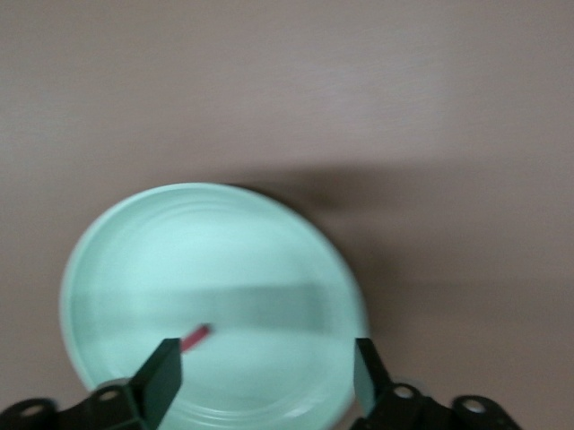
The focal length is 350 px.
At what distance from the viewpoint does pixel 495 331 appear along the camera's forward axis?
22.5 cm

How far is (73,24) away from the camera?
21.2 centimetres

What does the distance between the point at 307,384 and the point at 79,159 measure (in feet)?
0.716

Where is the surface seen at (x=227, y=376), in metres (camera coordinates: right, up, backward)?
(-0.045, -0.114, -0.250)

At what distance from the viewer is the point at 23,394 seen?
0.928ft

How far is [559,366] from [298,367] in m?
0.171

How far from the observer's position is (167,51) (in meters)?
0.210

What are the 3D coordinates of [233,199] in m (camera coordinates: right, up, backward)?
(-0.034, 0.012, -0.208)

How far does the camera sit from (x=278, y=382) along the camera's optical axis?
246 millimetres

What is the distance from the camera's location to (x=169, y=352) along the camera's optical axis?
13.9 cm

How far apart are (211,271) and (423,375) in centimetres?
16.3

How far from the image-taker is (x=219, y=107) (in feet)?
0.702

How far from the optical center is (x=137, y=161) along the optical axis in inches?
8.96

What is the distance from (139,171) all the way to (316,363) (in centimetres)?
17.5

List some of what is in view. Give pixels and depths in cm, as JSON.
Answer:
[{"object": "green plate", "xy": [206, 242], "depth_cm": 23.0}]

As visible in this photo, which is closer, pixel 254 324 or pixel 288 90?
pixel 288 90

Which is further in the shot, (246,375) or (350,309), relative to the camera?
(246,375)
